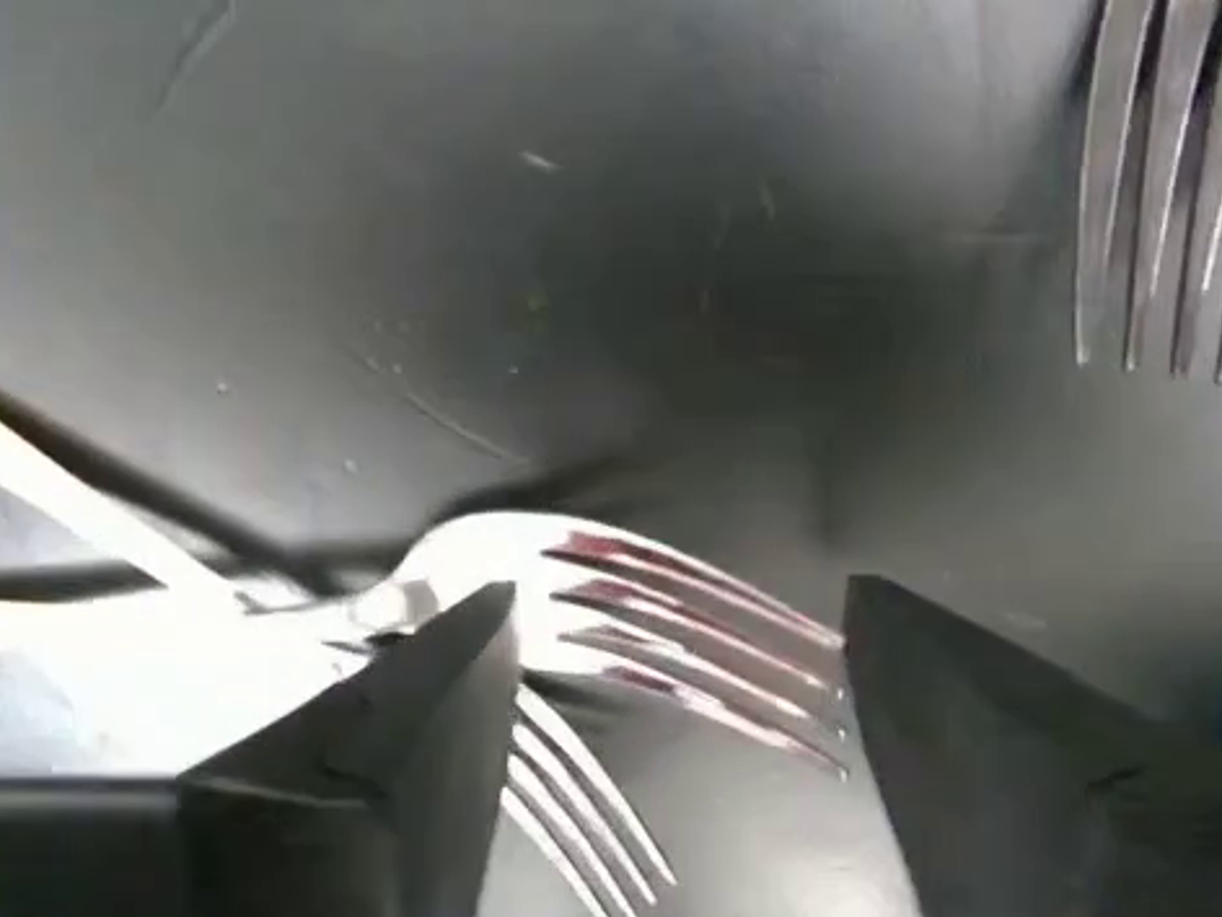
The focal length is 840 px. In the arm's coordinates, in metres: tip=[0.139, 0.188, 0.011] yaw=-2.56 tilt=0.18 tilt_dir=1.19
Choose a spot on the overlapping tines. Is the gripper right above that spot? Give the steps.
Overlapping tines: pixel (617, 635)
Where the gripper would land: (689, 554)
Offset right in the image ≈ -0.010 m
Offset up in the image ≈ -0.016 m
Image right, in the arm's axes = (cos(yaw), sin(yaw)) = (cos(-2.56), sin(-2.56)) = (-0.836, -0.549)
Image up, in the arm's axes = (-sin(yaw), cos(yaw)) = (0.549, -0.836)
Move = offset right * image right + offset up * image up = -0.010 * (-0.836, -0.549) + (-0.016) * (0.549, -0.836) = (0.000, 0.019) m
Target = tip + move = (0.139, 0.188) + (0.000, 0.019) = (0.139, 0.207) m
Length of the move = sqrt(0.000^2 + 0.019^2) = 0.019 m
Lined up (within 0.02 m)? 0.019 < 0.02, so yes
